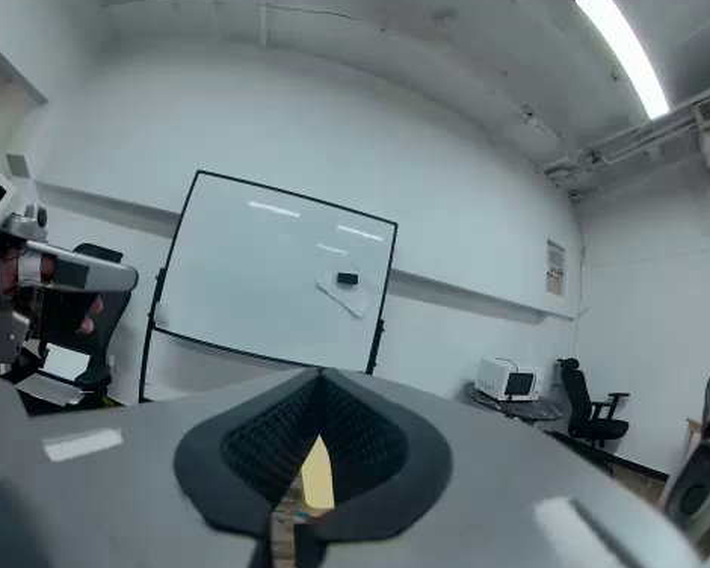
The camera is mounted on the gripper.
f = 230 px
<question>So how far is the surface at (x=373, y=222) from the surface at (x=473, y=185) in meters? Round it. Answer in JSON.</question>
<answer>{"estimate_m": 1.2}</answer>
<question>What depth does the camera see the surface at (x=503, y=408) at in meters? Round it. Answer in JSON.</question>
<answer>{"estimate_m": 1.3}</answer>
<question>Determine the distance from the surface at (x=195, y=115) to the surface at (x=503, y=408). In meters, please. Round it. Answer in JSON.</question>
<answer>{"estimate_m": 2.9}</answer>
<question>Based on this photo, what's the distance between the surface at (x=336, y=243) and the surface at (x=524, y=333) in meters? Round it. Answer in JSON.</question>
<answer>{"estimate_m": 2.2}</answer>
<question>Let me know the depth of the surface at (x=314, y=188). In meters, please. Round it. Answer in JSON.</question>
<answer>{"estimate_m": 1.4}</answer>
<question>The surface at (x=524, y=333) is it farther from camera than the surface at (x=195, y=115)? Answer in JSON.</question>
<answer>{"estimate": true}</answer>
